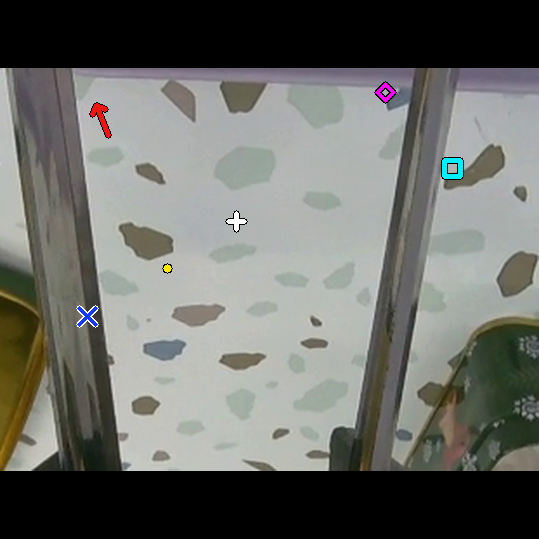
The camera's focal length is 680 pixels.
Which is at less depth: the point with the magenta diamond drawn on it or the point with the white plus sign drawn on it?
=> The point with the magenta diamond drawn on it
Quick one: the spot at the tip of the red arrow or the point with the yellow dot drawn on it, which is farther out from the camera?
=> The point with the yellow dot drawn on it
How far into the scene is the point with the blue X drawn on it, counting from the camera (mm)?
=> 87 millimetres
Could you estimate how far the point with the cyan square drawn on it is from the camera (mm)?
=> 215 millimetres
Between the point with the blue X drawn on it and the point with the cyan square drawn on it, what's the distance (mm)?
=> 155 millimetres
